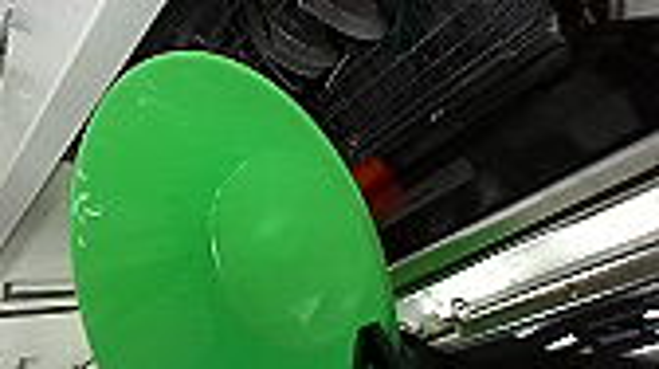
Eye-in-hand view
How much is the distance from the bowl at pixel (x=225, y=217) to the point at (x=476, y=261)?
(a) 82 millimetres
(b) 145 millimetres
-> (b)
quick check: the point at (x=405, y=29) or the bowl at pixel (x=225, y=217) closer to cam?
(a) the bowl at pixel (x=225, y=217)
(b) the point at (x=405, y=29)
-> (a)
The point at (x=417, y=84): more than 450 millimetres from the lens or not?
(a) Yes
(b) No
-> (a)
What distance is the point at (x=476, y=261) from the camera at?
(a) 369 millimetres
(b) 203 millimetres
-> (b)
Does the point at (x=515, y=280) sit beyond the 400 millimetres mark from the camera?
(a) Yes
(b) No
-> (b)
